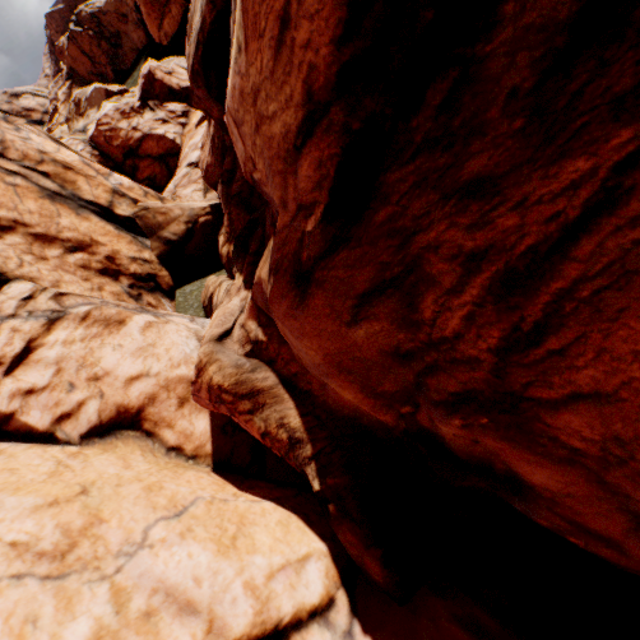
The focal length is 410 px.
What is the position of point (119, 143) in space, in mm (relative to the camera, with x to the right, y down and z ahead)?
(-14887, -13080, 31139)

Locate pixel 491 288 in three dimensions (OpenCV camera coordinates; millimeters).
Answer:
(1642, -294, 3871)

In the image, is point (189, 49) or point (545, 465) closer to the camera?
point (545, 465)

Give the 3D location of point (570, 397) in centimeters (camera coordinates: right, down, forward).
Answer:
(221, 68, 352)

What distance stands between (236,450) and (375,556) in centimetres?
507

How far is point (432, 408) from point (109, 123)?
116 feet

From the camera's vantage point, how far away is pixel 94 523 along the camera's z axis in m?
7.36

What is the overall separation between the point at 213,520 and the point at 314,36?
24.9 ft

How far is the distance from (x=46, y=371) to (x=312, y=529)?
8.53m

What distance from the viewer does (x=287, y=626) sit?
598cm

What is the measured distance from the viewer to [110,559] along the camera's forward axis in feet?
22.1

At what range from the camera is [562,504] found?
415cm

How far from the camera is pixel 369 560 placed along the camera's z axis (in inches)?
227

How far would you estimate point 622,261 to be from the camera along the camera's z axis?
3285 millimetres

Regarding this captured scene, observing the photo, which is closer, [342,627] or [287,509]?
[342,627]

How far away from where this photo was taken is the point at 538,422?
384 cm

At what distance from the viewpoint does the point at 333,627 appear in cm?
606

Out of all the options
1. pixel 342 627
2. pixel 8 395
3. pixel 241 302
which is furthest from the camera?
pixel 8 395

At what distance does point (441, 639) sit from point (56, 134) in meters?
84.3

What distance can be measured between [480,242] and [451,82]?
5.90 ft

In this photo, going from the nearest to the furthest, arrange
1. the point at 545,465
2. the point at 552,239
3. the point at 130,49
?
1. the point at 552,239
2. the point at 545,465
3. the point at 130,49

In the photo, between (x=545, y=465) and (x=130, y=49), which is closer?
(x=545, y=465)

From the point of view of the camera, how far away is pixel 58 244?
1611 centimetres
